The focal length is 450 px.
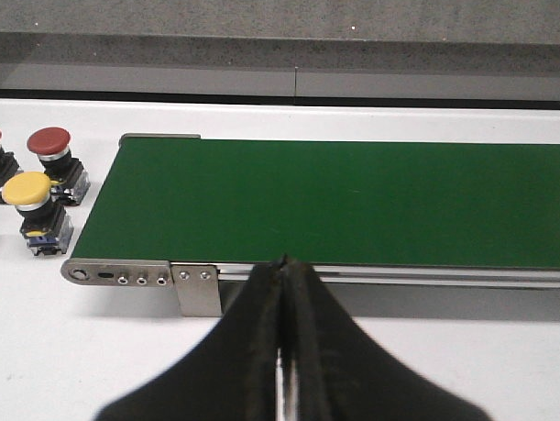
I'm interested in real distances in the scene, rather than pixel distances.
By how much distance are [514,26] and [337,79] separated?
0.748 feet

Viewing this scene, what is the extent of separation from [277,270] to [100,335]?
1.004 ft

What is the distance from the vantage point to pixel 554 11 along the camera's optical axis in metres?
0.59

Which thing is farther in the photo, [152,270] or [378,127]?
[378,127]

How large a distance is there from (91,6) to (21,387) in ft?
1.52

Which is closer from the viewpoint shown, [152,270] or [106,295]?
[152,270]

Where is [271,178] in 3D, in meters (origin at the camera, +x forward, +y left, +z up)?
(0.399, 0.007, 0.029)

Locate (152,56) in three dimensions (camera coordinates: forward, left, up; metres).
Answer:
(0.552, 0.158, 0.191)

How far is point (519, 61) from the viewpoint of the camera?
54.4cm

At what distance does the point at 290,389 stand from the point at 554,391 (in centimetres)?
33.2

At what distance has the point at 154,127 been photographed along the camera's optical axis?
1.848 feet

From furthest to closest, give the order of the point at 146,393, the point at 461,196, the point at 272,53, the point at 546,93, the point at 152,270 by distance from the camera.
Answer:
1. the point at 546,93
2. the point at 272,53
3. the point at 461,196
4. the point at 152,270
5. the point at 146,393

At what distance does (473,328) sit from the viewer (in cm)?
37.5

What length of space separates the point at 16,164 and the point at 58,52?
17.0cm

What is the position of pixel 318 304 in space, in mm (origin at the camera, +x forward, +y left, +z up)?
(91, -8, -19)

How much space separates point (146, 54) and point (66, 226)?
0.801 ft

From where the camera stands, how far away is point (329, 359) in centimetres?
7.3

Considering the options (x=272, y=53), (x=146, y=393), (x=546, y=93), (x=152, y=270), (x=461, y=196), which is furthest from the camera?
(x=546, y=93)

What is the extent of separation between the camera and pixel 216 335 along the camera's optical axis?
0.08 m

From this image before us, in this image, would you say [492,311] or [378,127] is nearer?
[492,311]

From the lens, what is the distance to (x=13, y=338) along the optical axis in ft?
1.19

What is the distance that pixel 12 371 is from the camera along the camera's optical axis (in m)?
0.35

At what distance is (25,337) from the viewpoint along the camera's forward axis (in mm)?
365
